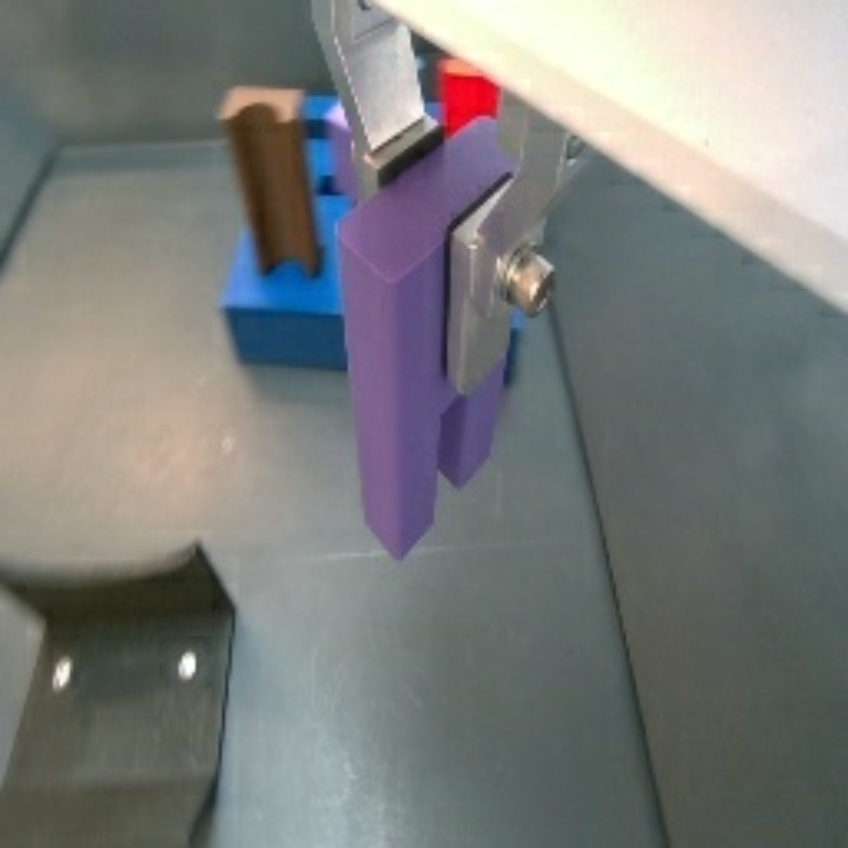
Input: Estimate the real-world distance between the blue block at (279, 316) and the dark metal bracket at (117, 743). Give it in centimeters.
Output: Looks like 23.5cm.
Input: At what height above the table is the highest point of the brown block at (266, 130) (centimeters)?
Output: It reaches 15.1cm.
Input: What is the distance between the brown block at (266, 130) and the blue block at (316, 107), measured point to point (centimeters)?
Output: They're about 19.5cm apart.
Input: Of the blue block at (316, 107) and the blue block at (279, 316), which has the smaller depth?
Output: Should be the blue block at (279, 316).
